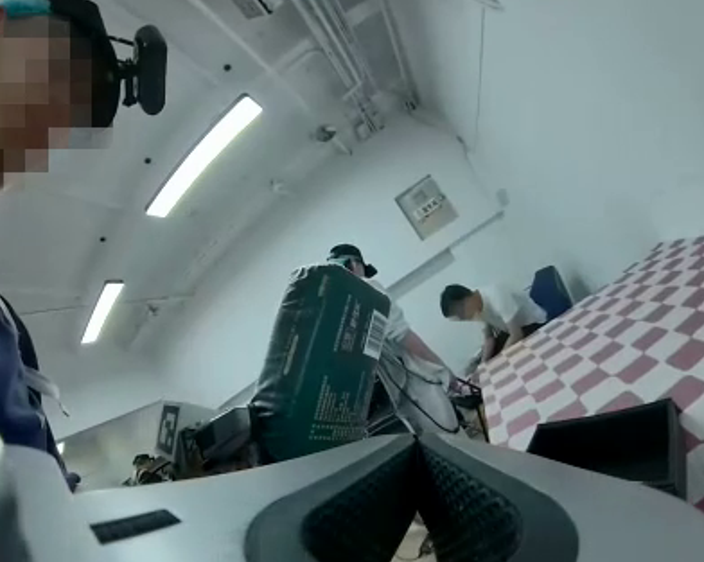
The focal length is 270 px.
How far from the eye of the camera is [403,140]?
110.72 inches

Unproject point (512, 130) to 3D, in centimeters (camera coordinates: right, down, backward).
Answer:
(98.8, -101.6, -144.7)

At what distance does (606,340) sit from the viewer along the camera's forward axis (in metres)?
0.497

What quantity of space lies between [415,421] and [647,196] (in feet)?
4.216

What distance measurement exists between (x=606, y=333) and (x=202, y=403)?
4861 millimetres

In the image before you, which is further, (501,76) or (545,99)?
(501,76)

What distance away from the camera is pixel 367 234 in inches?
116.66

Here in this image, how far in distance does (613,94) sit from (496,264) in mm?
2084

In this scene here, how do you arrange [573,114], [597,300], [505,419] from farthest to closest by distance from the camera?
1. [573,114]
2. [597,300]
3. [505,419]

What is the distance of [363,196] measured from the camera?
9.762ft

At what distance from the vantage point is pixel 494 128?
1670 millimetres

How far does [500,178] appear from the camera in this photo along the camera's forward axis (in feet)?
7.176

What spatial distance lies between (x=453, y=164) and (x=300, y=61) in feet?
5.651

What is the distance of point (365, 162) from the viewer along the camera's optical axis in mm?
2970

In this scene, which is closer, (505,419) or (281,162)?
(505,419)

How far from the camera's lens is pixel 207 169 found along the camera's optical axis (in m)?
2.562

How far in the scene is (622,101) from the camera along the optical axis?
0.546 meters

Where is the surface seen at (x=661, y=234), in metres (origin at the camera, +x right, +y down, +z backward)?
(1.235, -0.227, -0.658)

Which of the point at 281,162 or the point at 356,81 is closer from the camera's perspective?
the point at 356,81

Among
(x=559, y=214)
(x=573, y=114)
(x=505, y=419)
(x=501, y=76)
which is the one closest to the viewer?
(x=505, y=419)

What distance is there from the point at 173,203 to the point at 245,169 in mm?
951

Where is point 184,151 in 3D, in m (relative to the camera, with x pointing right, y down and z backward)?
(-1.584, -1.179, -2.328)

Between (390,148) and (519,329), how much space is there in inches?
92.44
